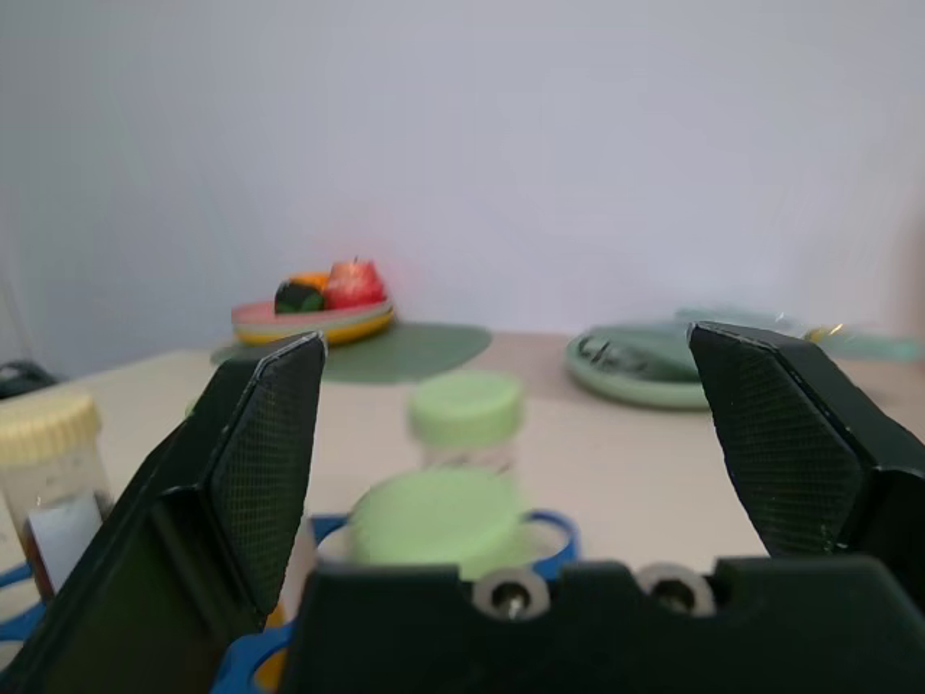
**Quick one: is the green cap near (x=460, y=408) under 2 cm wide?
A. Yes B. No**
B

